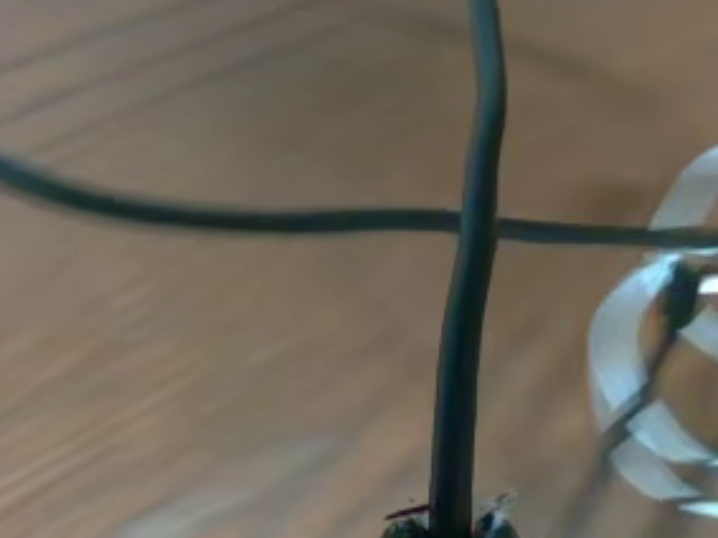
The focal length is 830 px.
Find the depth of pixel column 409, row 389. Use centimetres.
31.0 cm
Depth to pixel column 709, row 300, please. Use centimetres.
30.9 cm
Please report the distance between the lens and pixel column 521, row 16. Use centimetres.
34.2 cm
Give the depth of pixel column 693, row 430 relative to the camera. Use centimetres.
29.8 cm
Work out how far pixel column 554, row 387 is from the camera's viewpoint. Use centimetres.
30.6 cm
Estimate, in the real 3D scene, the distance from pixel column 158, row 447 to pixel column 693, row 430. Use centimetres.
20.1 cm
